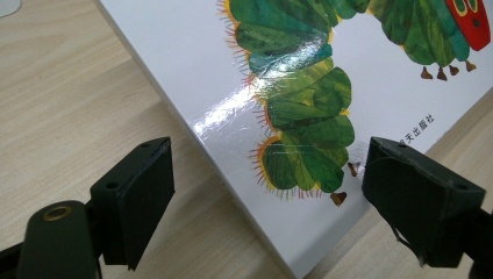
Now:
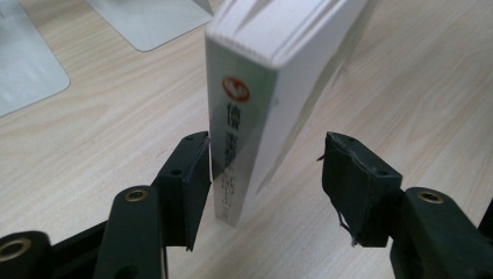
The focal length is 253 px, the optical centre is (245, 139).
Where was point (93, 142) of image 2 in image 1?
[41, 78]
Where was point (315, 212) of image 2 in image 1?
hidden
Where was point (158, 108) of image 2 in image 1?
hidden
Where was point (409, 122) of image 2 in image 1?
hidden
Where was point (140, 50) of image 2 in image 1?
out of view
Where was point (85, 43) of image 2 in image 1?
out of view
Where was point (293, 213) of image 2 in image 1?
hidden
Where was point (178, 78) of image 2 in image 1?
hidden
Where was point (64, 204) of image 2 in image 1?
out of view
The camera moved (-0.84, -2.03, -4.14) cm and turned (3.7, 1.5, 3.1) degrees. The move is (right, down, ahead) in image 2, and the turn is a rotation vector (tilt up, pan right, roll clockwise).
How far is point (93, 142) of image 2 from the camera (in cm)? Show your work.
In image 1: (41, 78)
Lens distortion: small
Without the rotation = (41, 78) rotated by (-3.7, -1.5, -3.1) degrees = (30, 105)
Shift in x = 30 - 93 = -63 px
Pixels from centre = 30 - 245 = -215 px
Depth = (focal length * move right - pixels from centre * move ahead) / shift = (253 * (-0.84) - (-215) * (-4.14)) / (-63) = (-212.52 - 890.1) / (-63) = -1102.62 / (-63) = 17.5 cm
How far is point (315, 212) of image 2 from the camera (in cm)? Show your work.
In image 1: hidden, so can't triangulate
Depth ~ 16.2 cm
